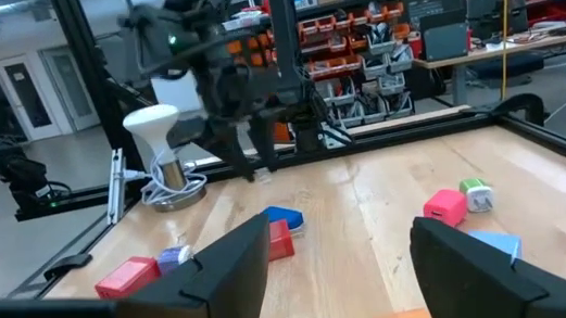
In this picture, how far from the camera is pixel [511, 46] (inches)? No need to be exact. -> About 78 in
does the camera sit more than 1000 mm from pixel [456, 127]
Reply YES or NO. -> NO
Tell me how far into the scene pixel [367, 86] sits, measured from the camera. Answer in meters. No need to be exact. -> About 2.23 m
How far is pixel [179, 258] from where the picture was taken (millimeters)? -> About 411 mm
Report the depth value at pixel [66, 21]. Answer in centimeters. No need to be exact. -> About 62 cm
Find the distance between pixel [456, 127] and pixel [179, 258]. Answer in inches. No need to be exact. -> About 21 in
